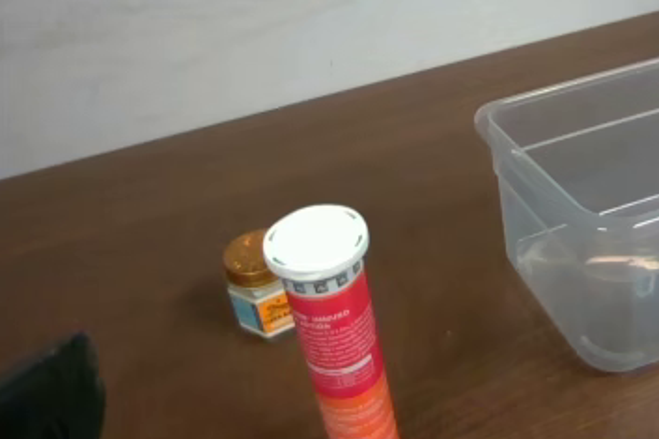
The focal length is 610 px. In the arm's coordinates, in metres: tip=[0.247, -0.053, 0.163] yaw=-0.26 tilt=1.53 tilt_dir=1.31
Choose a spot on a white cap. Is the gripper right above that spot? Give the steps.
White cap: pixel (316, 240)
Where the gripper would land: below the picture
Offset right in the picture: about -0.029 m
Offset up in the picture: about 0.081 m
Picture right, in the arm's axes = (cos(yaw), sin(yaw)) = (cos(-0.26), sin(-0.26)) = (0.966, -0.257)
Picture up, in the arm's axes = (-sin(yaw), cos(yaw)) = (0.257, 0.966)
Move = offset right * picture right + offset up * picture up = -0.029 * (0.966, -0.257) + 0.081 * (0.257, 0.966) = (-0.007, 0.086) m
New position = tip + move = (0.247, -0.053) + (-0.007, 0.086) = (0.240, 0.033) m
Length of the move = sqrt((-0.007)^2 + 0.086^2) = 0.086 m
Lined up (within 0.02 m)? 0.086 >= 0.02, so no
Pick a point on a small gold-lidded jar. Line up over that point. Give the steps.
Small gold-lidded jar: pixel (254, 284)
Where the gripper would land: below the picture
Offset right in the picture: about -0.095 m
Offset up in the picture: about 0.188 m
Picture right, in the arm's axes = (cos(yaw), sin(yaw)) = (cos(-0.26), sin(-0.26)) = (0.966, -0.257)
Picture up, in the arm's axes = (-sin(yaw), cos(yaw)) = (0.257, 0.966)
Move = offset right * picture right + offset up * picture up = -0.095 * (0.966, -0.257) + 0.188 * (0.257, 0.966) = (-0.043, 0.206) m
New position = tip + move = (0.247, -0.053) + (-0.043, 0.206) = (0.204, 0.153) m
Length of the move = sqrt((-0.043)^2 + 0.206^2) = 0.210 m
Lined up before moving (within 0.02 m)? 0.210 >= 0.02, so no
